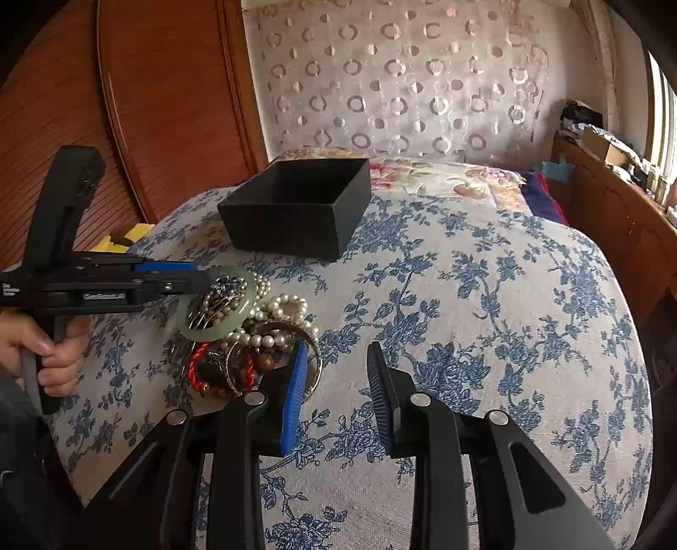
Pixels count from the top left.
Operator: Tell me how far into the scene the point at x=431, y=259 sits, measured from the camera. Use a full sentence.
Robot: The point at x=431, y=259 appears at a camera distance of 226 millimetres.
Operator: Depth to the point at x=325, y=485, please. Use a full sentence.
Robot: The camera's distance to the point at x=325, y=485 comes out to 108 millimetres.
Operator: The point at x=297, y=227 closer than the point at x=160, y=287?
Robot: No.
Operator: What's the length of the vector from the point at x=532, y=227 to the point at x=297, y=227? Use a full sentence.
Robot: Measured in 3D, the distance from the point at x=532, y=227 to the point at x=297, y=227 is 277 millimetres.
